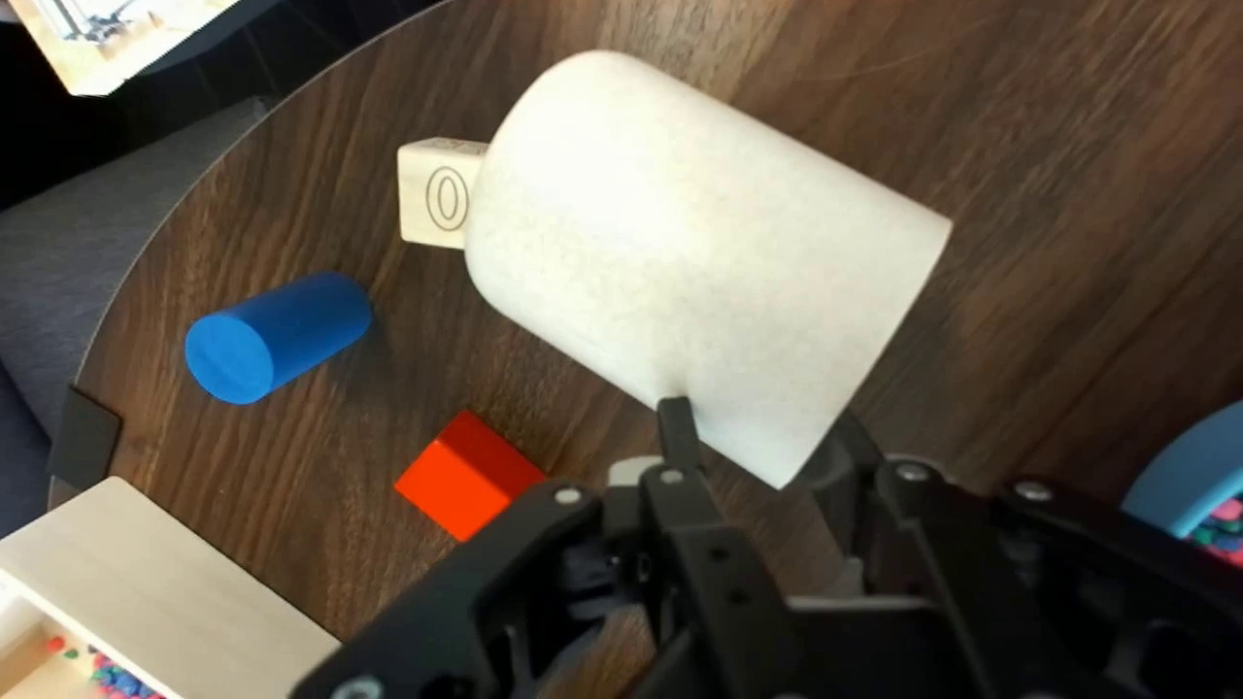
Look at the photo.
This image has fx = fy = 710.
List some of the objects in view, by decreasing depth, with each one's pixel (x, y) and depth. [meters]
1. wooden box: [107, 570]; 0.292 m
2. red block: [468, 474]; 0.255 m
3. wooden number block: [436, 176]; 0.218 m
4. blue cylinder: [241, 353]; 0.216 m

